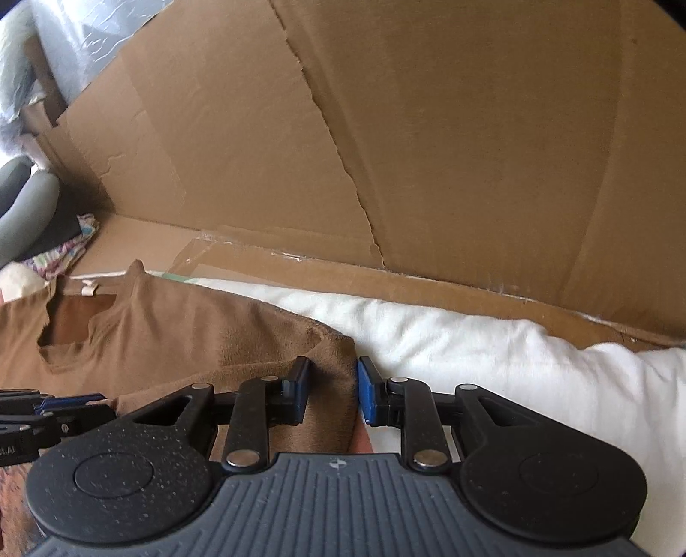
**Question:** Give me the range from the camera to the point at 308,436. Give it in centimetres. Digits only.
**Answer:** 11.6

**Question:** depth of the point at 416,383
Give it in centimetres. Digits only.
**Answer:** 9.4

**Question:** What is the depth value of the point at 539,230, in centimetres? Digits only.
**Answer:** 12.4

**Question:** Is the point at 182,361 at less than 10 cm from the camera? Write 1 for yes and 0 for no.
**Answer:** 0

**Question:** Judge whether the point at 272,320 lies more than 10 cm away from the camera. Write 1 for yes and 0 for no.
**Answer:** 1

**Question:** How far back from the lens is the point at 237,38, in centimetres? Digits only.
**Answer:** 11.6

